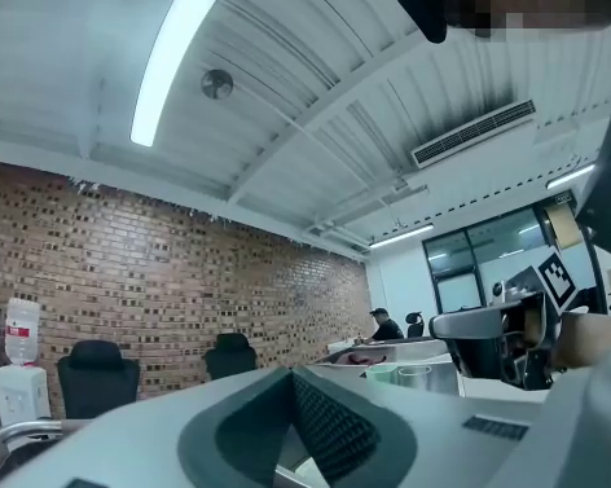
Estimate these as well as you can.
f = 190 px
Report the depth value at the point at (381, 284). Close to 596 cm.
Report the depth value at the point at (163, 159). Close to 245 cm.
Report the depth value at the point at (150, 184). Close to 231 cm.
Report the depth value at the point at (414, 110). Close to 226 cm.
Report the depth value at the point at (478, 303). Close to 430 cm.
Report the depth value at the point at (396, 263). Close to 582 cm.
